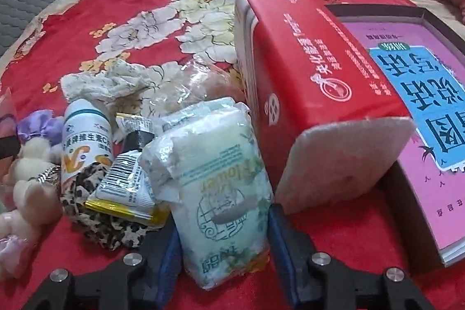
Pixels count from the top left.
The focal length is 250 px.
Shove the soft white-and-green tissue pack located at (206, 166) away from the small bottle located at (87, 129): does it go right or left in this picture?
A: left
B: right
B
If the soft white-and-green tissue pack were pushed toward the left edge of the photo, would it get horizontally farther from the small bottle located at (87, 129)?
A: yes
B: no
B
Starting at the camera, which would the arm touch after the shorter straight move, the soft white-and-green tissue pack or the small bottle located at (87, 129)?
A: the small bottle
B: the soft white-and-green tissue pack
B
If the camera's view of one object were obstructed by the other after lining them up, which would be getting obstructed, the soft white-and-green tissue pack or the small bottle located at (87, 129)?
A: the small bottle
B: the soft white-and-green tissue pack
A
